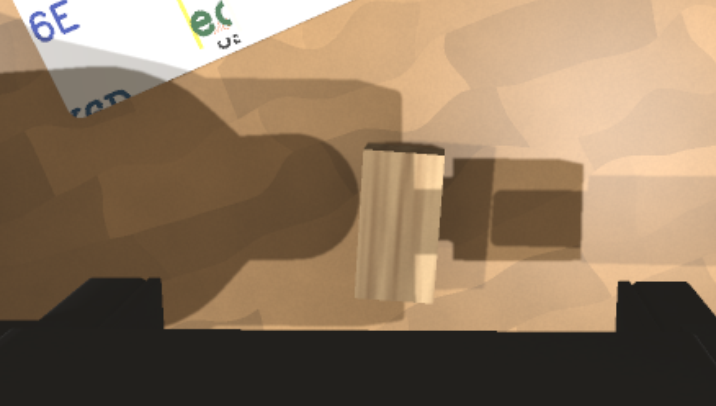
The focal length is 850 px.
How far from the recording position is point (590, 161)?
0.746ft

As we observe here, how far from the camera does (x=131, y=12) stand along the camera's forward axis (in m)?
0.231

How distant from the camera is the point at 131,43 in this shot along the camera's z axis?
0.233m

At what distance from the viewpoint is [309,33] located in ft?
0.749

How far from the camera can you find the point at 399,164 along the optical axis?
0.220 metres

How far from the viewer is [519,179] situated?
23.0 centimetres

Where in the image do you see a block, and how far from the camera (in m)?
(399, 223), 0.224 m

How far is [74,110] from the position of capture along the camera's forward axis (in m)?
0.239
